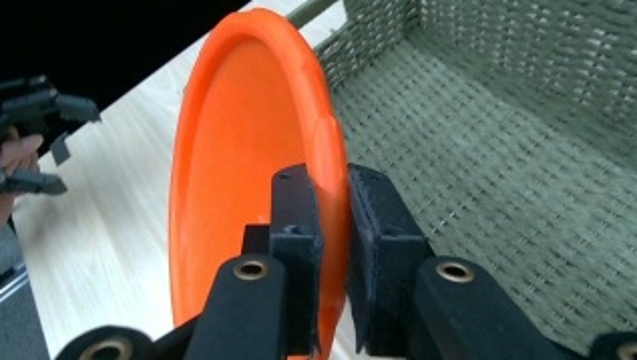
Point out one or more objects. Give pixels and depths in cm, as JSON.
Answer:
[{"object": "lip", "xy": [334, 258], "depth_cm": 8.5}]

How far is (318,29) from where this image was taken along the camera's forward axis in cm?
53.3

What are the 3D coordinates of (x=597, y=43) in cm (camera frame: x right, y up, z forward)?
(20.2, 10.0, 33.0)

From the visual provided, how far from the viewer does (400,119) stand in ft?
1.396

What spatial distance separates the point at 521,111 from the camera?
397 mm

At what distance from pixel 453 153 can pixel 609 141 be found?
0.117 meters

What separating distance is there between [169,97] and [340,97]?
231 millimetres

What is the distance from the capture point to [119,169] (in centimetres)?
50.0

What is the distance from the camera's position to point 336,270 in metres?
0.085

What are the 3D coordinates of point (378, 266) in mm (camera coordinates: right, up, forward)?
(10, -14, 72)

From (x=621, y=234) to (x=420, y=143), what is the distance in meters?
0.162

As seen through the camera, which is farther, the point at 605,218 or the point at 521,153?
the point at 521,153

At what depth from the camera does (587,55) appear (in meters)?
0.342

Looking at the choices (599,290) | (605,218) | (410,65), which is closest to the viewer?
(599,290)

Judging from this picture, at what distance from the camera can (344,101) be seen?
45.6 cm

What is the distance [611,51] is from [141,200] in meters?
0.442

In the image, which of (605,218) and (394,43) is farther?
(394,43)

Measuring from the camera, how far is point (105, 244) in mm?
448
